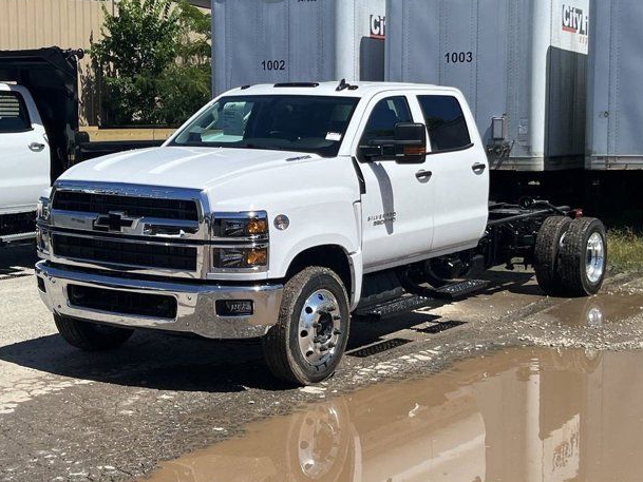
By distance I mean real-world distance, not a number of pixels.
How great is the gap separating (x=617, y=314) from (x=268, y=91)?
12.8 ft

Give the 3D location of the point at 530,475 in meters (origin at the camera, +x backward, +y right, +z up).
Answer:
(-5.83, 1.11, -1.24)

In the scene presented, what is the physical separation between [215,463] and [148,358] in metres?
2.57

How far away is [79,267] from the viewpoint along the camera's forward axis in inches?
296

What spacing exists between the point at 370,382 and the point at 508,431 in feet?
4.35

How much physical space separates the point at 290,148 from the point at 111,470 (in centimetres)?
318

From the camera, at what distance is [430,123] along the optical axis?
29.7 feet

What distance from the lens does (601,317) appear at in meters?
10.0

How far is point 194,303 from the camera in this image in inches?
273

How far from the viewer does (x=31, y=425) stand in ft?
21.5

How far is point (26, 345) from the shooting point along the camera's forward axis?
28.5 feet

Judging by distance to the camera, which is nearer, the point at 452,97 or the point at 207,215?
the point at 207,215

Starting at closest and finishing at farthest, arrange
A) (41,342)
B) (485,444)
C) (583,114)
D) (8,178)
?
(485,444) → (41,342) → (8,178) → (583,114)

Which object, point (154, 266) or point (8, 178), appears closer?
point (154, 266)

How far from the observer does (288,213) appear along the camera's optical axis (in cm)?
717

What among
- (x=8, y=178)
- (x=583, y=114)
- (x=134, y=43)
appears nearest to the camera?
(x=8, y=178)

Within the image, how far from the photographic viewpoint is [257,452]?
6.14 m

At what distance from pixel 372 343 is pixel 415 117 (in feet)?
6.12

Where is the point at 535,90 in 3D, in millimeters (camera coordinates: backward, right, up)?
(-12892, 2515, 1772)

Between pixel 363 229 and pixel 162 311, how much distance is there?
65.3 inches

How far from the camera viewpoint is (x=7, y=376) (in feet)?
25.3

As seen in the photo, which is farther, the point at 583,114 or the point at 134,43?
the point at 134,43

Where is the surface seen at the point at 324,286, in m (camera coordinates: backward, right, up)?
(-7.42, 0.02, -0.31)
